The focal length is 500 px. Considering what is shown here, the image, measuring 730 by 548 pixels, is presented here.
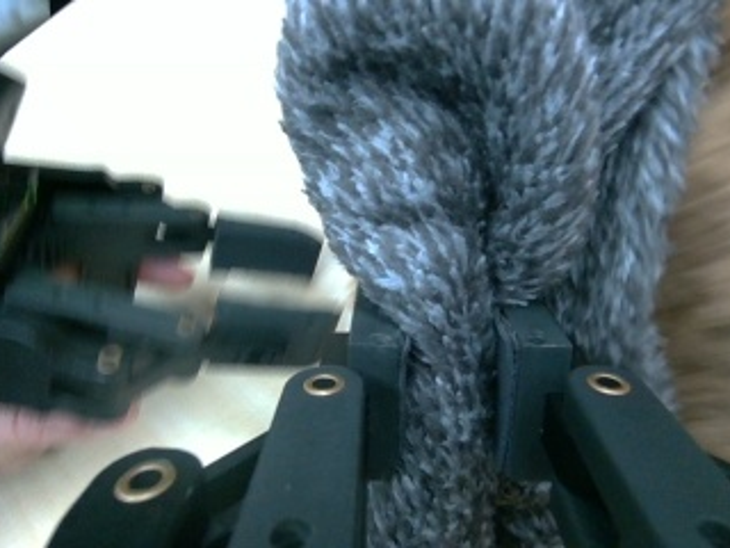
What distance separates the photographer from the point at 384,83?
0.074 m

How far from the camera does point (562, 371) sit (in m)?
0.073

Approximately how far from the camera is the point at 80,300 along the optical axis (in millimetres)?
140

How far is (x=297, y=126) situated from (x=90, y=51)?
1.112ft

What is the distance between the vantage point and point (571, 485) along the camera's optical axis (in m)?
0.067

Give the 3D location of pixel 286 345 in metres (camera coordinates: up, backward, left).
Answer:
(-0.023, -0.159, 0.025)

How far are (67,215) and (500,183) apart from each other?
14.4 centimetres

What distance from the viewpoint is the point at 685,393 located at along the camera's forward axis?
156mm

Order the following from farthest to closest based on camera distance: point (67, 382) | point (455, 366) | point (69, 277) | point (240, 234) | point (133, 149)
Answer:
point (133, 149) > point (240, 234) > point (69, 277) > point (67, 382) > point (455, 366)

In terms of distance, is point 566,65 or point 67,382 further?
point 67,382

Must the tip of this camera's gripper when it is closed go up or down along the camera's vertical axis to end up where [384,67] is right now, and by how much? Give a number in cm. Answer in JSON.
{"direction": "up", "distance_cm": 3.7}

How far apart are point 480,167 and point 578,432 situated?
41mm

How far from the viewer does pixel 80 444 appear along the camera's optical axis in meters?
0.204

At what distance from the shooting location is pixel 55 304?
13.9cm

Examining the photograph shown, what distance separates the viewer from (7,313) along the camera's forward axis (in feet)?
0.445

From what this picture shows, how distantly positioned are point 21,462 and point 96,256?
9.5 centimetres

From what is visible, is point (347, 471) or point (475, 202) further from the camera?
point (475, 202)

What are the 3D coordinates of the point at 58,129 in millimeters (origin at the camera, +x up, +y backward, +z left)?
(88, -309, 185)

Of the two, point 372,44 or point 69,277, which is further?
point 69,277

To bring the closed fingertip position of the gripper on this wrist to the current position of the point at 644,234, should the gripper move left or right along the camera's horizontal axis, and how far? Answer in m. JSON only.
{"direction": "right", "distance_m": 0.032}

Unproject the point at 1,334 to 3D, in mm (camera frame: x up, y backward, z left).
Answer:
(-16, -133, 93)

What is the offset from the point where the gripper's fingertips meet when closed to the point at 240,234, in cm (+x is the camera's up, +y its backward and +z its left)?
(2.2, -7.9, 6.2)

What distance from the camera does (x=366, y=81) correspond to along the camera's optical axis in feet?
0.242

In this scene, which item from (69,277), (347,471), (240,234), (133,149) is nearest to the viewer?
(347,471)

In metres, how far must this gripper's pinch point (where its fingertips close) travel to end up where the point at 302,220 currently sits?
0.134

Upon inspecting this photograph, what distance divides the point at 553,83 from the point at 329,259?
159 millimetres
